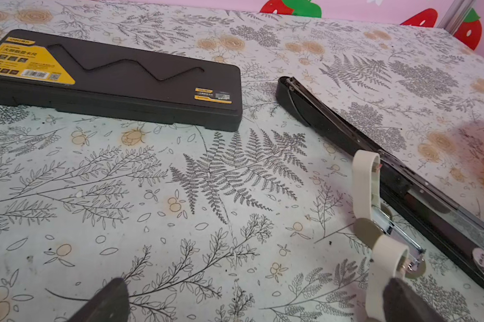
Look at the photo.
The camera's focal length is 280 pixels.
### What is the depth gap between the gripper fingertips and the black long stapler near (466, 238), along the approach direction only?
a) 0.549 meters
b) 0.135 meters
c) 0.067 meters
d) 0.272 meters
b

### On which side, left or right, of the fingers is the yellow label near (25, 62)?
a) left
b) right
a

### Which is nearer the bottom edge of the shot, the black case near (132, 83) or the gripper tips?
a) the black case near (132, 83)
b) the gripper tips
b

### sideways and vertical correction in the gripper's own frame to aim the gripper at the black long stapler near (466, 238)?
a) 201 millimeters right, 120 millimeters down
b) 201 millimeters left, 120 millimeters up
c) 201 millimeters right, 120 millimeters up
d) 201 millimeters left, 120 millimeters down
a

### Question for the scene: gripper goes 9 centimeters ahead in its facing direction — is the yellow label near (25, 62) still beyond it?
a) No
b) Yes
b

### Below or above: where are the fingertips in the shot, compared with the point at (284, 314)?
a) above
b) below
a

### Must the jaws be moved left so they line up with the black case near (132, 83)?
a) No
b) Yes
b

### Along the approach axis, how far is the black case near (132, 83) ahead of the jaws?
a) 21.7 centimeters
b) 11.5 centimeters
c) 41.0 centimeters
a

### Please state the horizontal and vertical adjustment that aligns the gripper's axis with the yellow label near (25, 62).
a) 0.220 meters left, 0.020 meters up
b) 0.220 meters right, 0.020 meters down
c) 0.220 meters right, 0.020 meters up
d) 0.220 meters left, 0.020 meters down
a

